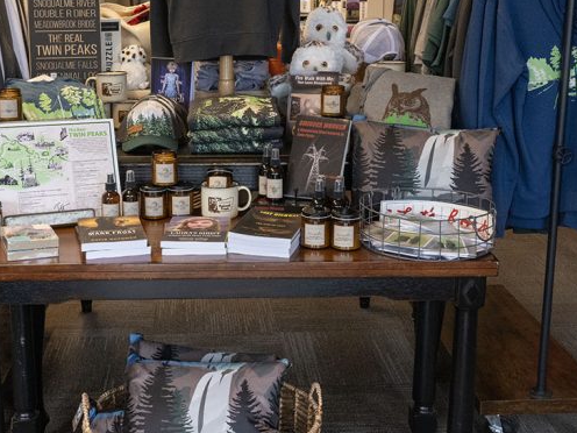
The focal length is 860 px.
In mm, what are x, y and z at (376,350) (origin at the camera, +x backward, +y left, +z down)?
(-3407, -338, 517)

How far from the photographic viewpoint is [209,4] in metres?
2.77

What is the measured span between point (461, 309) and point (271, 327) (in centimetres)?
163

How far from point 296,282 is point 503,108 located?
86 cm

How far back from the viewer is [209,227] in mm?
2112

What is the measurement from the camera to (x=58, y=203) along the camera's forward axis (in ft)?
7.47

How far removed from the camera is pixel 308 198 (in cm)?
238

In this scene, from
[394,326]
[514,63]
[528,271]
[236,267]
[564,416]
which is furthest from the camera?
[528,271]

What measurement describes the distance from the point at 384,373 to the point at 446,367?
0.29 metres

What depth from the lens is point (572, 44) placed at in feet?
8.07

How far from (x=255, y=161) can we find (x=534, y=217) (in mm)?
838

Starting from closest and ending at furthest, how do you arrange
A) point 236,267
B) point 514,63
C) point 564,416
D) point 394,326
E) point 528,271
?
point 236,267 → point 514,63 → point 564,416 → point 394,326 → point 528,271

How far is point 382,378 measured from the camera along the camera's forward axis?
3172mm

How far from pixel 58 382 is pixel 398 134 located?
159 centimetres

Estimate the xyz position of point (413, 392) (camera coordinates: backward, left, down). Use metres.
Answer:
(-2.65, -0.37, 0.53)

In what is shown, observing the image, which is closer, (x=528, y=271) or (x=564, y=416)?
(x=564, y=416)

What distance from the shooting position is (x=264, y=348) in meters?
3.43

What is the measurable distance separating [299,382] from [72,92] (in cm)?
132

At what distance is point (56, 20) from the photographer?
2635mm

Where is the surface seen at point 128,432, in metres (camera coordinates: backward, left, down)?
(-2.09, 0.38, 0.51)

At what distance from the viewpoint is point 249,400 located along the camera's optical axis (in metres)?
2.13

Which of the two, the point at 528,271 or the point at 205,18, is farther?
the point at 528,271

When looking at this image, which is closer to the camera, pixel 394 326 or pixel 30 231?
pixel 30 231
